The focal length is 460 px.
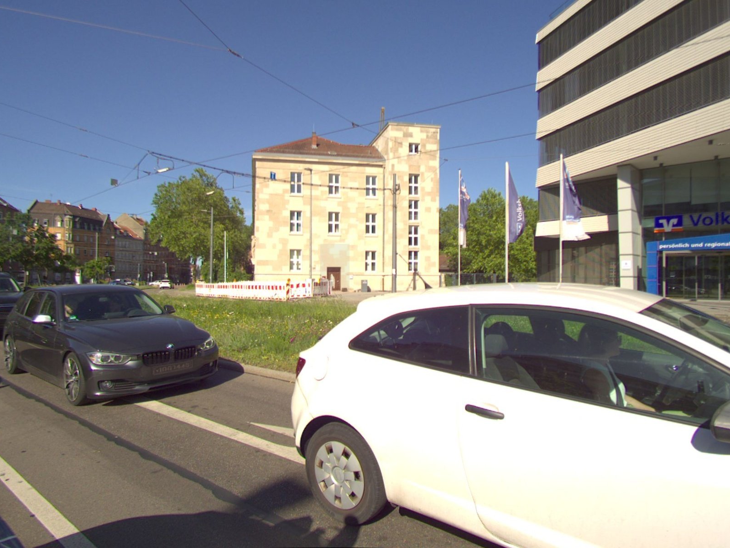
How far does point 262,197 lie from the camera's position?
135 ft

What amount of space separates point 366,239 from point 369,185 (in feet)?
16.6

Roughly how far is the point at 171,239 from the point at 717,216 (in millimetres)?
57333

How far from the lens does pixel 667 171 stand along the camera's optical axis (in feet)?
99.3

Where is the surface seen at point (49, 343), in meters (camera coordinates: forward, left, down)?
(5.46, 3.98, 0.85)

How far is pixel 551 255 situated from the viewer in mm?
38994

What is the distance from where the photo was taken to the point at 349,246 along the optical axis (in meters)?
43.0

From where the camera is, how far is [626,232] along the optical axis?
97.4 ft

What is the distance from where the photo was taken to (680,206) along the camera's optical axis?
29.5m

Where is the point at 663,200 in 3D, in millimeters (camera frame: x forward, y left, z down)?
(30273, -18773, -4528)

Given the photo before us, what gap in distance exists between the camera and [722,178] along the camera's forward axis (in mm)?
28549

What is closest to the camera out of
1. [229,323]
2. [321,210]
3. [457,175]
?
[229,323]

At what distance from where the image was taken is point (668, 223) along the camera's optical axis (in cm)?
2981

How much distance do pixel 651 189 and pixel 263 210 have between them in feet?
97.0

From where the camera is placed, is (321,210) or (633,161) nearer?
(633,161)

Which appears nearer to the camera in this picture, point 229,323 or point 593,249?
point 229,323

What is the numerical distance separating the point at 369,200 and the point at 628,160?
70.4 ft

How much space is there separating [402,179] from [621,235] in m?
19.1

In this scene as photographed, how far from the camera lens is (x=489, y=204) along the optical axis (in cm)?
6794

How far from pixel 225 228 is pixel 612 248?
1991 inches

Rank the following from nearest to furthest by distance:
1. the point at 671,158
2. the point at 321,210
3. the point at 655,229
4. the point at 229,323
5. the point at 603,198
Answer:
the point at 229,323, the point at 671,158, the point at 655,229, the point at 603,198, the point at 321,210

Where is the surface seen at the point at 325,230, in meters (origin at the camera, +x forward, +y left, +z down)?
(42.44, 3.81, -3.94)
